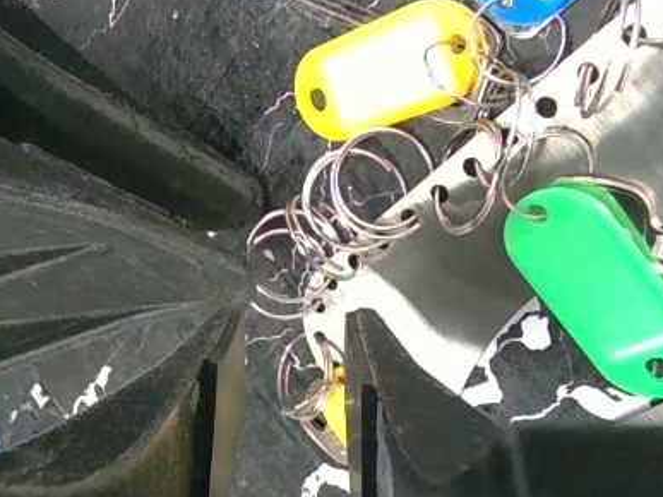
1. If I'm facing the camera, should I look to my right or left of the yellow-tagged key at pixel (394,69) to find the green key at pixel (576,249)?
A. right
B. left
B
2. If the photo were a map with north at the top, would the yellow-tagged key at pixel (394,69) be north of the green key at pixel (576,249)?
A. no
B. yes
B
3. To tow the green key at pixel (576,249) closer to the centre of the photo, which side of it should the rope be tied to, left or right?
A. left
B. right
A
